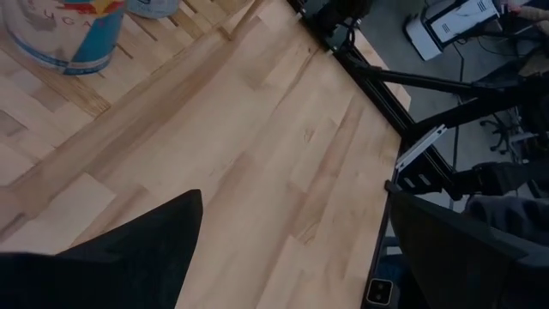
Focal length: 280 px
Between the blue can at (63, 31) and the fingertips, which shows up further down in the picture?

The fingertips are further down in the picture.

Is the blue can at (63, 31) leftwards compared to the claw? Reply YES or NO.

YES

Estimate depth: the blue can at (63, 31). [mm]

Approximately 136 mm.

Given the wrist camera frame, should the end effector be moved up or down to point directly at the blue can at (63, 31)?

It has to go up to point at the blue can at (63, 31).

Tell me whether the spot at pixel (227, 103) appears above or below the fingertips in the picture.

The spot at pixel (227, 103) appears above the fingertips in the picture.

